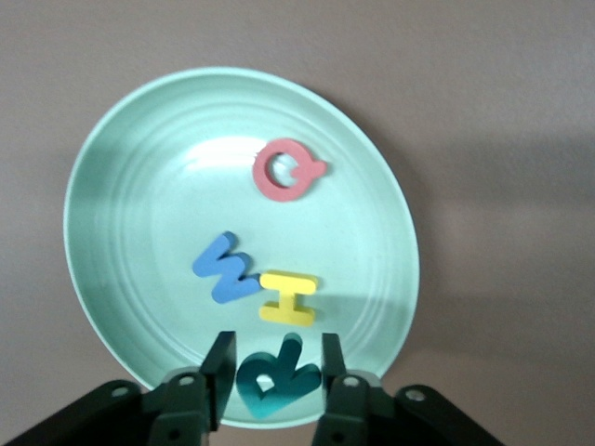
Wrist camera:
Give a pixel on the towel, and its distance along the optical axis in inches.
I can't spot any towel.
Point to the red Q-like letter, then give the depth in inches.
(286,170), 8 inches
